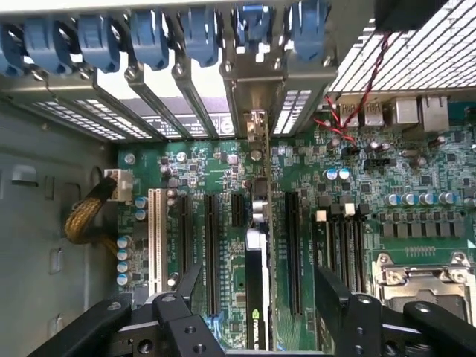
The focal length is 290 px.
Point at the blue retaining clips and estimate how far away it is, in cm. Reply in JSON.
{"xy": [201, 33], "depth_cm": 10.1}
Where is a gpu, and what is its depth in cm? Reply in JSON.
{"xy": [256, 276], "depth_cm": 15.4}
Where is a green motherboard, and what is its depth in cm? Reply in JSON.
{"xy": [194, 171], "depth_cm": 22.8}
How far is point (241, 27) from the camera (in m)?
0.109
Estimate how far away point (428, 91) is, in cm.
19.0
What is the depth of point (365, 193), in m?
0.222
